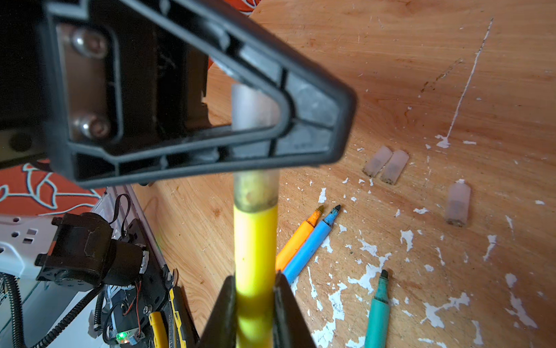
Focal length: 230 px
Query: Please report the distance between the lens and pixel 526,257.
Result: 20.7 centimeters
Query: What's the distance from my viewpoint to pixel 455,242?
Result: 22.9 centimeters
Query: closer one? pixel 484,81 / pixel 514,339
Result: pixel 514,339
Query: Camera distance of pixel 460,332?
Result: 20.6 centimeters
Query: Taking pixel 301,239 as the reference, how far behind it is pixel 383,10 in depth?
Result: 10.6 centimeters
Query: Measure pixel 526,257 to pixel 514,339, straight line.
Result: 5.8 centimeters
Query: How far is pixel 301,239 away from pixel 383,10?
Result: 38.0 centimeters
